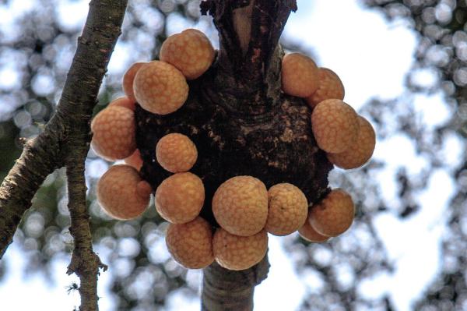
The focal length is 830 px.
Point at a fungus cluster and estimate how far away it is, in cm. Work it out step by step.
Location: (236, 192)
Edges: (91, 143), (362, 164)
Apparent size = √((362 − 91)² + (164 − 143)²) = 272 px
Physical size ≈ 14.9 cm
Distance from the camera = focal length × physical size / apparent size = 830 × 14.9 / 272 = 45.5 cm
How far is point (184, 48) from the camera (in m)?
0.448
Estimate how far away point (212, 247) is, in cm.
45.9
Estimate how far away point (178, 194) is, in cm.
43.8
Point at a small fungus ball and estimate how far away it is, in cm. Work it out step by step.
Location: (241, 205)
Edges: (240, 176), (242, 235)
Apparent size = √((242 − 240)² + (235 − 176)²) = 59 px
Physical size ≈ 3.1 cm
Distance from the camera = focal length × physical size / apparent size = 830 × 3.1 / 59 = 43.6 cm
